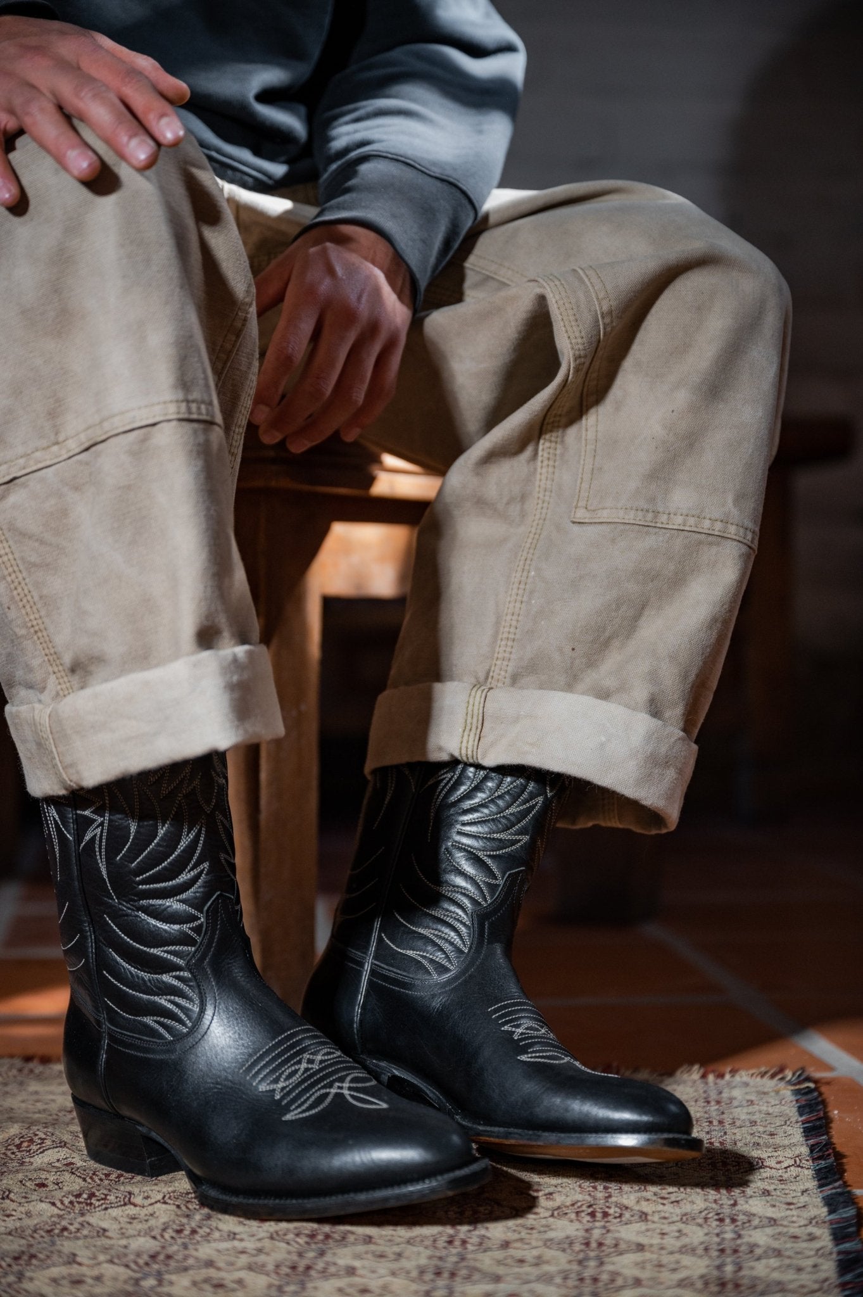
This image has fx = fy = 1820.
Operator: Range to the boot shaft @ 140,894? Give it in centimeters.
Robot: 109cm
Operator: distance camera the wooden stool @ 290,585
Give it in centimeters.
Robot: 141cm
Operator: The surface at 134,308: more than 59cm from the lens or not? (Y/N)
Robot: Y
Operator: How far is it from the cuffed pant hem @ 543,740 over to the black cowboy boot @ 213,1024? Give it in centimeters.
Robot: 28cm
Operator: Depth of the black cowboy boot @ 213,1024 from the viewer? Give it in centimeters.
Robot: 108cm
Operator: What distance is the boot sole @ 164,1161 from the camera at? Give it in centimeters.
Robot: 112cm
